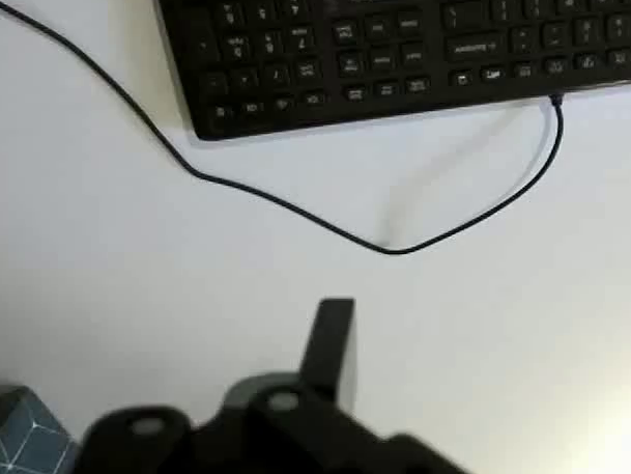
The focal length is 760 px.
(1) The small key block at (x=378, y=44) vs the spot at pixel (x=611, y=378): is the first one farther from the camera?
Solution: no
(2) Does the spot at pixel (x=200, y=439) appear closer to the camera than the spot at pixel (x=143, y=68) in this picture?
Solution: yes
(3) Is the spot at pixel (x=266, y=329) out past 0.3 m from the camera?
Solution: yes
